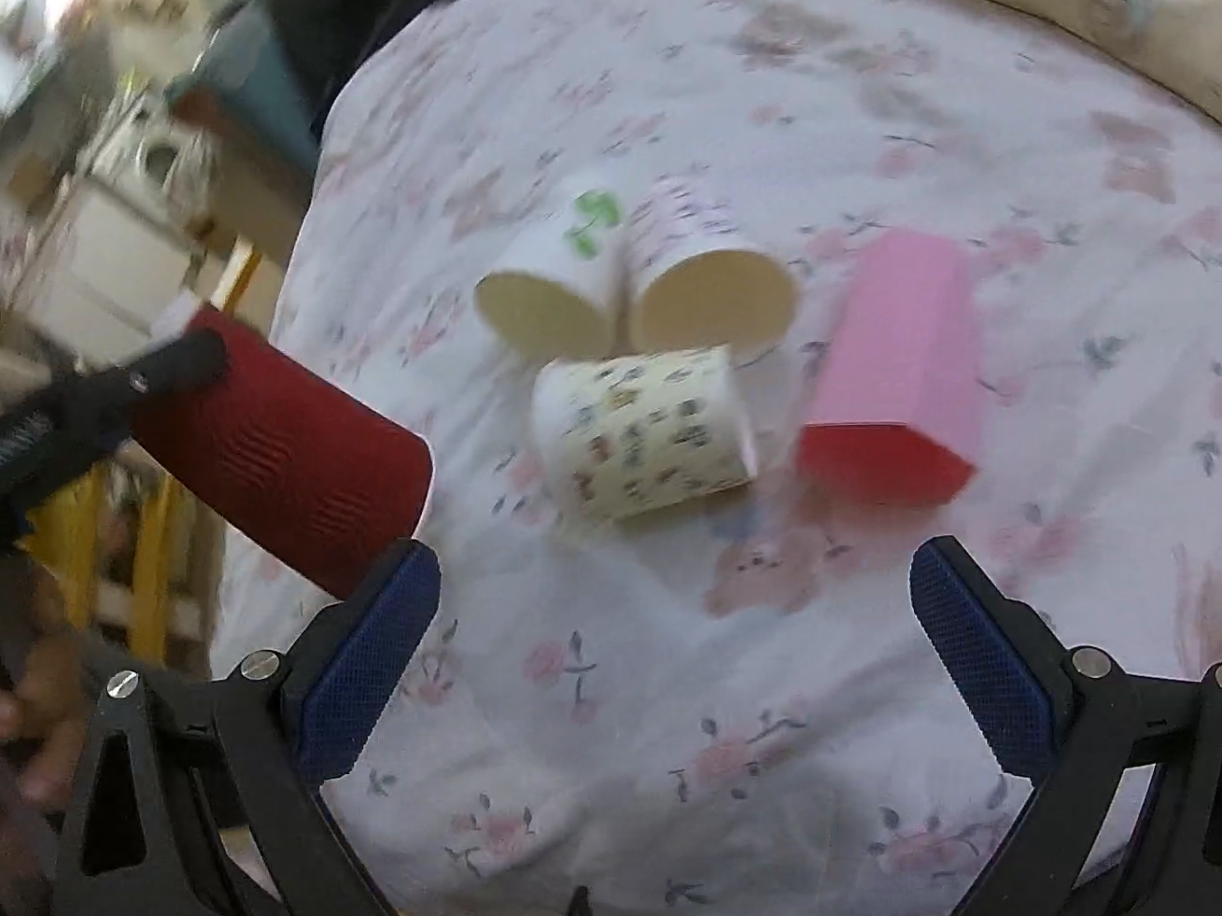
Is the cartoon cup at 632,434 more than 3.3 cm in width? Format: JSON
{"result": true}
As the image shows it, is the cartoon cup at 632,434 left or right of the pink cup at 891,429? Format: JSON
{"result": "left"}
